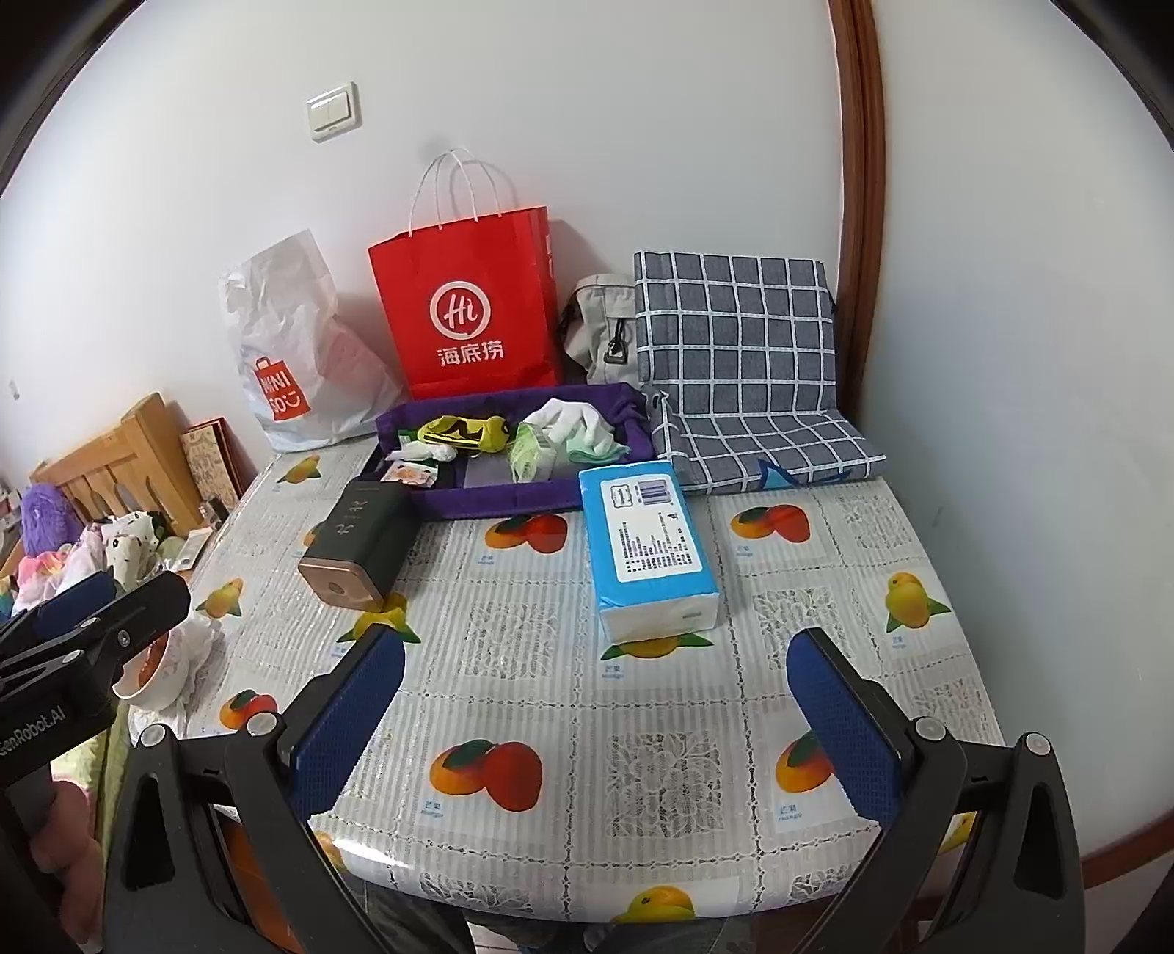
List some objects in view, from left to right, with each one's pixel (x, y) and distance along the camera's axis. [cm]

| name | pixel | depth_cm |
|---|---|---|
| white plastic bag | [309, 381] | 50.7 |
| dark green box | [354, 558] | 35.2 |
| red paper bag | [469, 304] | 54.0 |
| white cloth | [558, 420] | 50.6 |
| gray backpack | [596, 326] | 58.5 |
| purple fabric storage box | [623, 406] | 55.1 |
| blue white box | [652, 576] | 32.5 |
| gray plaid cushion | [736, 354] | 52.4 |

